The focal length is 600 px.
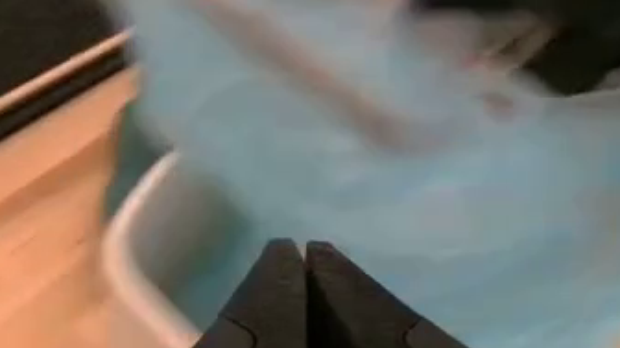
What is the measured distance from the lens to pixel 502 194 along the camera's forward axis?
0.708 ft

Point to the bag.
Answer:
(395,146)

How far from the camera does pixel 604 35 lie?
229 mm

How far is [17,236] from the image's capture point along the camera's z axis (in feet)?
1.651

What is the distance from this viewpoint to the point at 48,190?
1.764ft

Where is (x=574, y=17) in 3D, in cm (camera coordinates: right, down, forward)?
(9.5, -5.7, 22.4)

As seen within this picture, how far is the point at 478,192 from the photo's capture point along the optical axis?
0.214 m

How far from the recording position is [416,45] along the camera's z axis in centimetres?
21.7

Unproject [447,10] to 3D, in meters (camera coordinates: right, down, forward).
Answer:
(0.050, -0.060, 0.224)

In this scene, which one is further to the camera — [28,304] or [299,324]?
[28,304]

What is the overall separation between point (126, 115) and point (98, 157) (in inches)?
2.37

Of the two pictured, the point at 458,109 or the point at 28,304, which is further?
the point at 28,304

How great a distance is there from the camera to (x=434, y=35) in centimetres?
22.2

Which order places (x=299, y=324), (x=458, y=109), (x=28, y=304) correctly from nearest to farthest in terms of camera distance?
(x=299, y=324), (x=458, y=109), (x=28, y=304)

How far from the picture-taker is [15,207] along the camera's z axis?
0.516 meters

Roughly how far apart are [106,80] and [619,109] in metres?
0.533

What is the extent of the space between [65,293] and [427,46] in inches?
15.76

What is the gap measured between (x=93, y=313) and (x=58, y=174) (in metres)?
0.143
